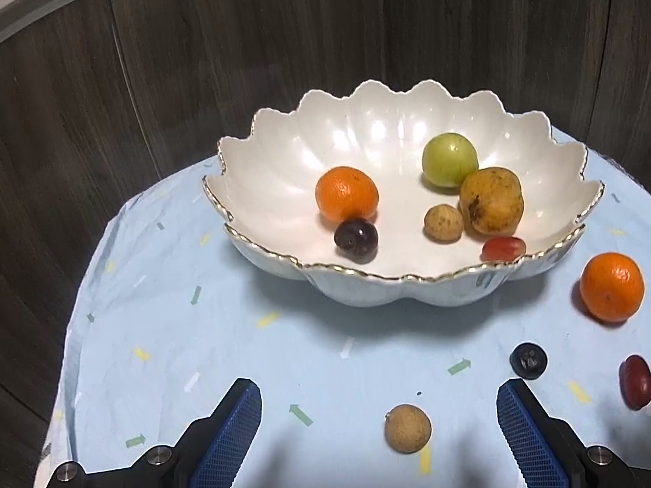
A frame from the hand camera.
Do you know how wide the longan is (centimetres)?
2.2

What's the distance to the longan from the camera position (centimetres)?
15.2

